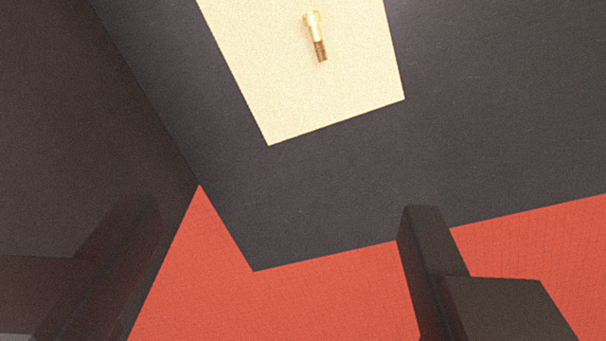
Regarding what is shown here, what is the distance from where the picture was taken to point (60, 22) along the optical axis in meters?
0.709

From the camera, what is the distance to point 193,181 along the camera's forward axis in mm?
1078

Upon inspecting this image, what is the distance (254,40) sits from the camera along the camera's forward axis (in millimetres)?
368

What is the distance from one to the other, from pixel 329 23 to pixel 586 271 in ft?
8.099

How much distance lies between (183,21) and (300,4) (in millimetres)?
169

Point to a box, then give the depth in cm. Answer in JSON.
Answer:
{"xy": [292, 63], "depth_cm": 38.2}

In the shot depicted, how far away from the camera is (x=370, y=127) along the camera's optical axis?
0.503 m

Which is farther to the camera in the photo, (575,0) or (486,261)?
(486,261)

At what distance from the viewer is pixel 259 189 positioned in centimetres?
56.8

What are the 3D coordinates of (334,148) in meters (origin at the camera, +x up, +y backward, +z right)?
(0.035, -0.523, 0.050)

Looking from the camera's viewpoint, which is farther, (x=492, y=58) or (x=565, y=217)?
(x=565, y=217)

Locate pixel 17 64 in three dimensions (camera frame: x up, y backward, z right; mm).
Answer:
(188, -587, -508)

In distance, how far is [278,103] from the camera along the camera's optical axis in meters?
0.409

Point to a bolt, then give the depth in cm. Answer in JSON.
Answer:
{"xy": [315, 34], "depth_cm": 35.0}

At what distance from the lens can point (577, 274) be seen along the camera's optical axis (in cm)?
200.6

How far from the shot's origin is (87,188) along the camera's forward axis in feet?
2.177

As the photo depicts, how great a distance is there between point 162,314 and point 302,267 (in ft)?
3.484

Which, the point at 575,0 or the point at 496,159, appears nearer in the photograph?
the point at 575,0

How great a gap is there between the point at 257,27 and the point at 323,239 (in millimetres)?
404
